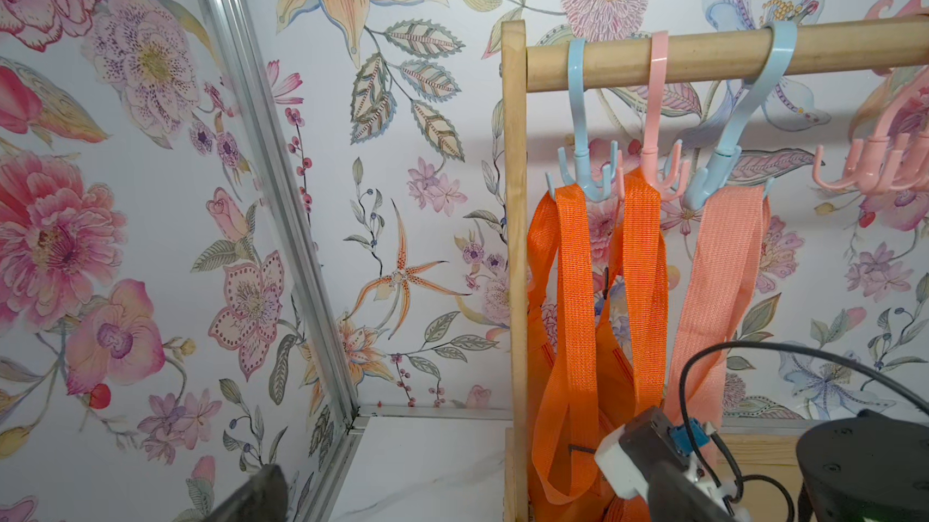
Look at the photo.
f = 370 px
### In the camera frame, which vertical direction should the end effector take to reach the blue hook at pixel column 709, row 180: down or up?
up

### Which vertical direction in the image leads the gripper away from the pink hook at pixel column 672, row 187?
down

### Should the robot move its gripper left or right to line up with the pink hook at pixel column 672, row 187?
right

